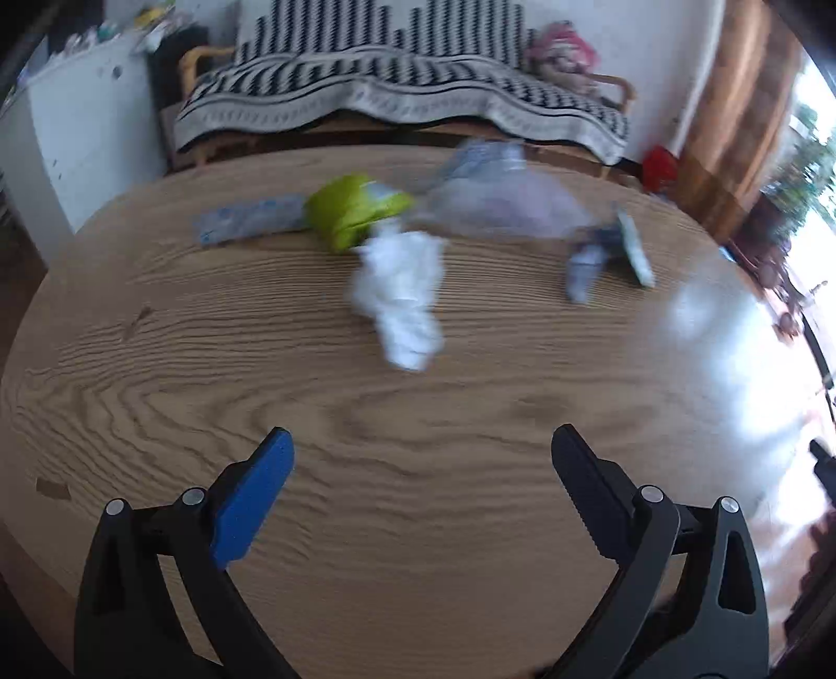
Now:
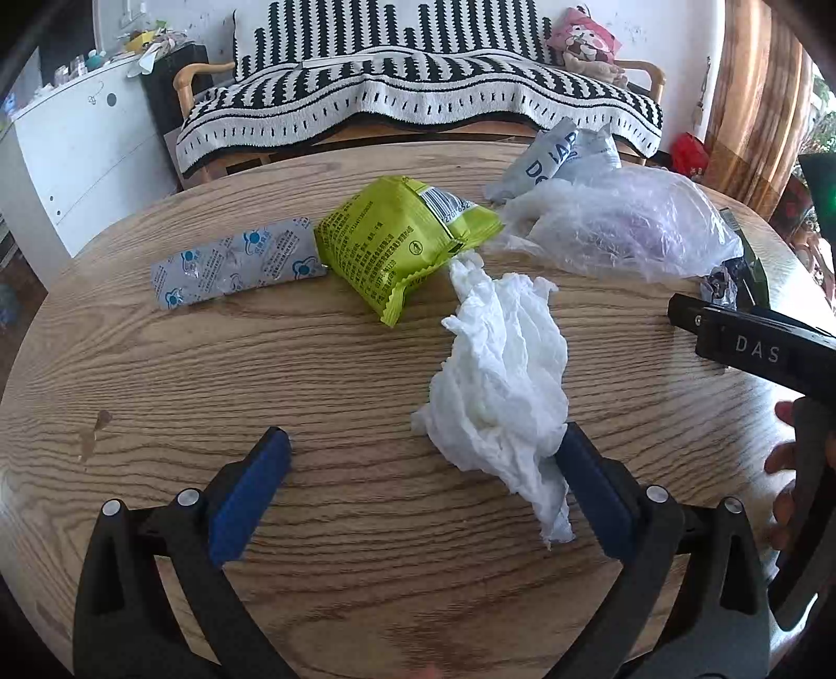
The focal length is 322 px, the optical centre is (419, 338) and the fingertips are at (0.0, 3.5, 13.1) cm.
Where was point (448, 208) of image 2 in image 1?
[379, 193]
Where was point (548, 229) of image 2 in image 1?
[446, 208]
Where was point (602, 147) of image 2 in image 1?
[502, 156]
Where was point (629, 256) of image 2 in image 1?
[501, 225]
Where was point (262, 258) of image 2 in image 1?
[271, 216]
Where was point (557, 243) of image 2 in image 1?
[453, 216]
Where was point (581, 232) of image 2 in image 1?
[469, 210]
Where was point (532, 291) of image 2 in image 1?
[426, 241]
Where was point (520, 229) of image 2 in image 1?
[429, 207]
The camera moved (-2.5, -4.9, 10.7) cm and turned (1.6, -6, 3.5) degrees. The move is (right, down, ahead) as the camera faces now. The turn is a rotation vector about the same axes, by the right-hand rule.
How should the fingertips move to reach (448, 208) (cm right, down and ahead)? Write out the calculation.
Match in image 1: (379, 193)
Lens distortion: too large to triangulate
Estimated depth ~ 13.2 cm
Right of the camera ~ 1.3 cm
Down from the camera ~ -5.7 cm
Offset = (right, down, depth) - fingertips = (1.3, -5.7, 13.2) - (0.0, 3.5, 13.1) = (1.3, -9.2, 0.1) cm
Is that point where the fingertips would close? no
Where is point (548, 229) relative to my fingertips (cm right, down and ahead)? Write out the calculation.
Match in image 1: (446, 208)
Lens distortion: too large to triangulate
Estimated depth ~ 15.7 cm
Right of the camera ~ 7.0 cm
Down from the camera ~ -5.9 cm
Offset = (right, down, depth) - fingertips = (7.0, -5.9, 15.7) - (0.0, 3.5, 13.1) = (7.0, -9.4, 2.6) cm
Is that point where the fingertips would close? no
